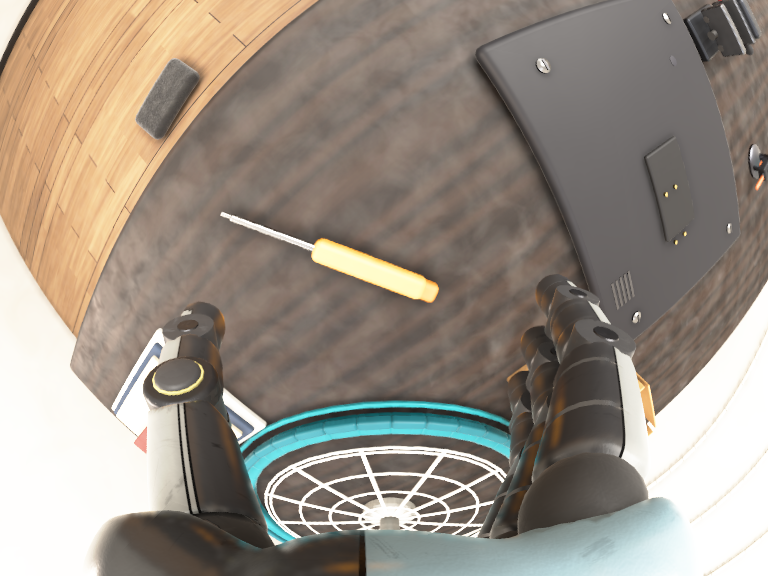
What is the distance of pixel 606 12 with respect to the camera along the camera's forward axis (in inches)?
8.20

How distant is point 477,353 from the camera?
1.305 feet

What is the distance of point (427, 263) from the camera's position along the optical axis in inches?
13.85

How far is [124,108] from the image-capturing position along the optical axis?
0.845 metres

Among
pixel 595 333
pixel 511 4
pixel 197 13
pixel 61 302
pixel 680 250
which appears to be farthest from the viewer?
pixel 61 302

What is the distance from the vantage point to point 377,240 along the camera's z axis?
13.44 inches

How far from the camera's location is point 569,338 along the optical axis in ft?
0.303

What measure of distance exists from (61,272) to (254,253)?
1802 mm

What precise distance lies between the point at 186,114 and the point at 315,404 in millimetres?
1133

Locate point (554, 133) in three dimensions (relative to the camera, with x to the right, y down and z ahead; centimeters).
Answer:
(18.2, -16.5, 27.4)

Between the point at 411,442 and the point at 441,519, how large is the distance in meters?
0.308

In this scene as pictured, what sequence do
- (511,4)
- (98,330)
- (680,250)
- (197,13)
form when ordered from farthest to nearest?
(197,13)
(98,330)
(680,250)
(511,4)

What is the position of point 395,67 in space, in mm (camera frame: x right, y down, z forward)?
(12, -229, 272)

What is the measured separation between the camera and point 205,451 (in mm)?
65

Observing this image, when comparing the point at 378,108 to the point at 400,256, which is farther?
the point at 400,256

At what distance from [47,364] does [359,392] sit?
6.297ft

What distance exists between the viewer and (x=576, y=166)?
0.287m

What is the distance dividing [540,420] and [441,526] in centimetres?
64.0

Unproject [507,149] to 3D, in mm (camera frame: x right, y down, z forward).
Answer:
(135, -152, 305)

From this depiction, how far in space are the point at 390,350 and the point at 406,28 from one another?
0.380 meters

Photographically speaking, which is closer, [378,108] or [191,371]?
[191,371]

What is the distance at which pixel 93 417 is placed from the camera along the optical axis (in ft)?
3.591
